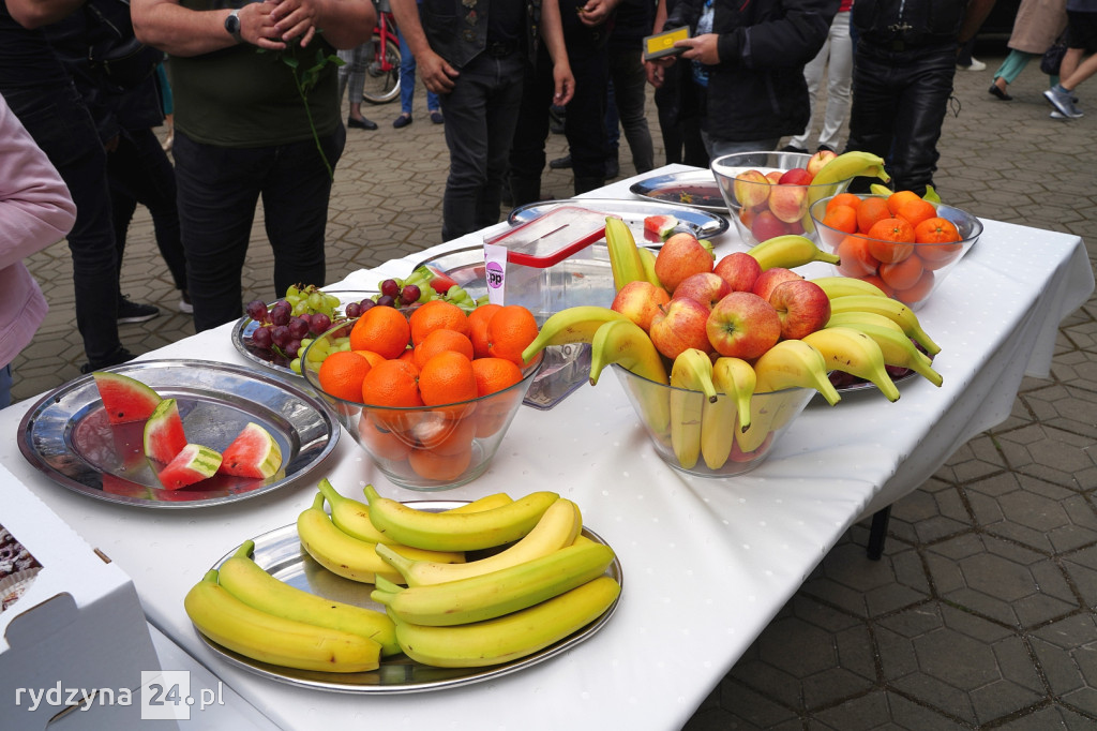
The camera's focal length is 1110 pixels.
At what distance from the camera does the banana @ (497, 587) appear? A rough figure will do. 93 cm or so.
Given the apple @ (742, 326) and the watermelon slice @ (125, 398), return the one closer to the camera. The apple is the nearer one.
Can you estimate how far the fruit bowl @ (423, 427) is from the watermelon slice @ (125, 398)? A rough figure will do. They're about 40 cm apart.
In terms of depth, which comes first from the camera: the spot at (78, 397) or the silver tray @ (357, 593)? The silver tray @ (357, 593) is closer.
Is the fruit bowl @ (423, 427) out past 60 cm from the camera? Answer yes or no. Yes.
